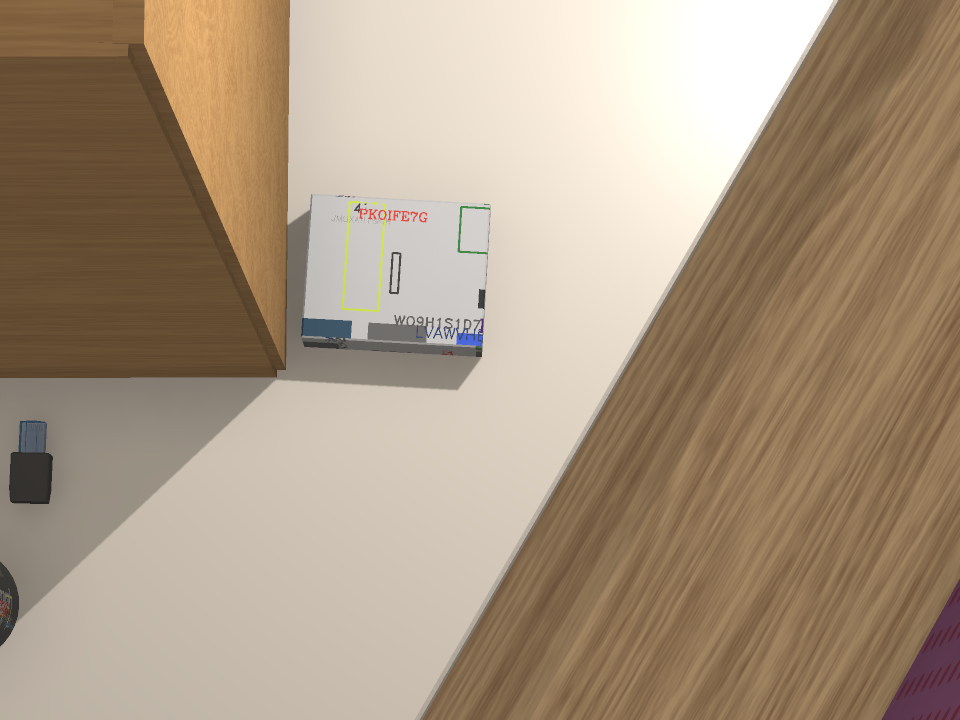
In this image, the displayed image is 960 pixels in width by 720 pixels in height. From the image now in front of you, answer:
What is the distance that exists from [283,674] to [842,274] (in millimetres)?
893

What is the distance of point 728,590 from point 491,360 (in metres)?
0.769

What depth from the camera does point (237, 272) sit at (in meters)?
1.118

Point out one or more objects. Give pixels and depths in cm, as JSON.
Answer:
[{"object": "box", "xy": [396, 275], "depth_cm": 133.1}]

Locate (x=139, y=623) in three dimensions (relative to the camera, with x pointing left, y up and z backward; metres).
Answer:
(0.158, -0.122, -1.333)

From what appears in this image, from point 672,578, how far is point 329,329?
80.4 cm

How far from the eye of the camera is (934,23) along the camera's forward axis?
2.151 meters

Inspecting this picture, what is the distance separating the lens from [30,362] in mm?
1308

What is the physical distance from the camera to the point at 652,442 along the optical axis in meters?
2.100

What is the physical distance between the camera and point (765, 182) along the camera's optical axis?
2.132 metres

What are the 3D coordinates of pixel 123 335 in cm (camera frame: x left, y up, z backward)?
(15.3, 1.1, -123.8)

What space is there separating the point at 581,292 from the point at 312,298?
0.421 ft

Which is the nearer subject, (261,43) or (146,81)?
(146,81)

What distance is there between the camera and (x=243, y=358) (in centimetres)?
129.7

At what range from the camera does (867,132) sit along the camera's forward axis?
2.138m

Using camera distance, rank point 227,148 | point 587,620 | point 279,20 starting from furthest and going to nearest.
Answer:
point 587,620
point 279,20
point 227,148

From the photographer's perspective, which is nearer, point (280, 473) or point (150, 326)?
point (150, 326)

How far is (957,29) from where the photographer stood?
2.150 meters
